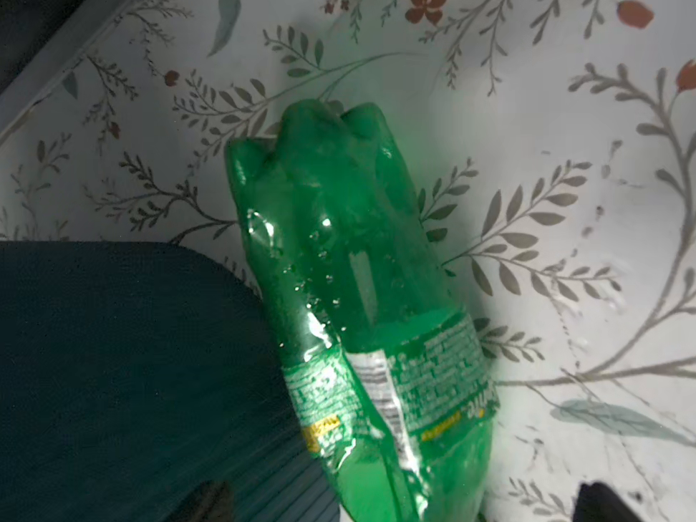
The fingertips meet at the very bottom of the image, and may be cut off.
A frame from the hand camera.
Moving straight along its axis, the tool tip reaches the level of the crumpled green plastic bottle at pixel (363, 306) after 4.7 cm.
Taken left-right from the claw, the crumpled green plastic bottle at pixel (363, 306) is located 1.0 cm to the left.
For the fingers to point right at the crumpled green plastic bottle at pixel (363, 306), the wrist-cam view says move up.
